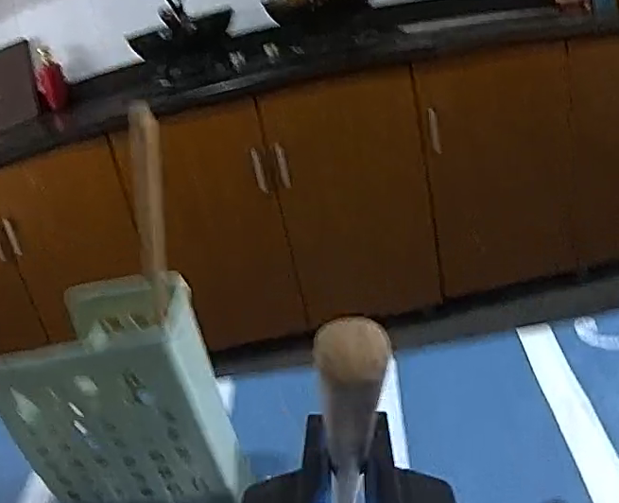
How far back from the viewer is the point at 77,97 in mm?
1811

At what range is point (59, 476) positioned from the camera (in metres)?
0.316

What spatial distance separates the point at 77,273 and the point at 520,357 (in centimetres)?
131.8

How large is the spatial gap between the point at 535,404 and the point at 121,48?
1.796 meters

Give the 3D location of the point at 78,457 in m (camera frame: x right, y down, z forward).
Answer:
(-0.137, 0.118, 0.307)

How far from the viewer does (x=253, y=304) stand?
61.05 inches

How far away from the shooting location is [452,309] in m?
1.612

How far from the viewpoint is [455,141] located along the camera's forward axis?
1385 millimetres

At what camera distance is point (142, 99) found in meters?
1.420

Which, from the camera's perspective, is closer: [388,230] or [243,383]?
[243,383]

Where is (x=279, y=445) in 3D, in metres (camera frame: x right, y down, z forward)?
(-0.022, 0.132, 0.381)

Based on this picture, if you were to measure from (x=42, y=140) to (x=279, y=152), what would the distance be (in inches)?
23.91

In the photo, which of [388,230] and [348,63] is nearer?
[348,63]

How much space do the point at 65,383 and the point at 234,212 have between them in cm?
117.2

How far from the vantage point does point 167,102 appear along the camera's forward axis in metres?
1.322

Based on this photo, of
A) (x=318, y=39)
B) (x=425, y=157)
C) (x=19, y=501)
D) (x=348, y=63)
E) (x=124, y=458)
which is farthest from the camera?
(x=318, y=39)

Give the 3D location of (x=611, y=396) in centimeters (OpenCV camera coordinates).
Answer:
(20.6, 9.7, 35.0)

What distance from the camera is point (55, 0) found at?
1701 mm

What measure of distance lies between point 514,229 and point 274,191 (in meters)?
0.641

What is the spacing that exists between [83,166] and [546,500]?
1.330 m

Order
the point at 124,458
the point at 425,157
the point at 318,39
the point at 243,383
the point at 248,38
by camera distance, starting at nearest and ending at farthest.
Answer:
the point at 124,458 → the point at 243,383 → the point at 425,157 → the point at 318,39 → the point at 248,38

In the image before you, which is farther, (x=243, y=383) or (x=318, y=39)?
(x=318, y=39)

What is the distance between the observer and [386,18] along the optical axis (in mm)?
1774
